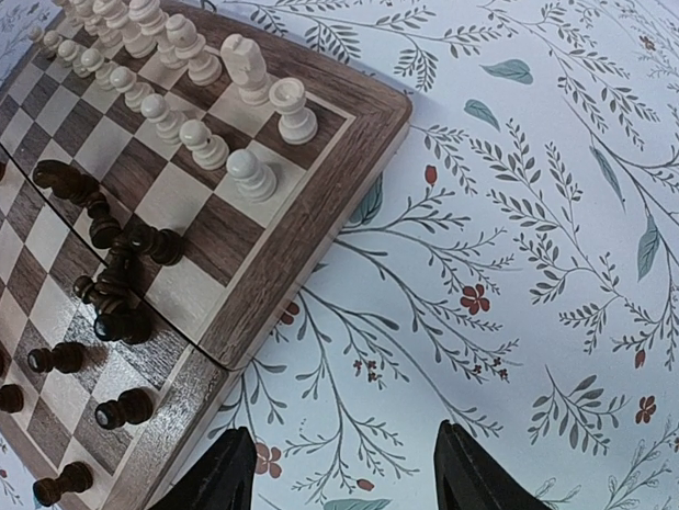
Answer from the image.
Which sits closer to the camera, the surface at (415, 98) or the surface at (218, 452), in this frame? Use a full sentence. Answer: Of the surface at (415, 98) and the surface at (218, 452), the shallower in depth is the surface at (218, 452).
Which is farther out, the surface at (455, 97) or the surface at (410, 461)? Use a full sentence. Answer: Of the surface at (455, 97) and the surface at (410, 461), the one sitting further away is the surface at (455, 97).
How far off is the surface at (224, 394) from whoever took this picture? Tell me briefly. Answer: The camera depth at the surface at (224, 394) is 15 cm.
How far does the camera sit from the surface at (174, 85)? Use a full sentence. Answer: The surface at (174, 85) lies at roughly 17 cm from the camera.
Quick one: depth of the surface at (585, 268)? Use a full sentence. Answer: Measured from the camera, the surface at (585, 268) is 16 cm away.
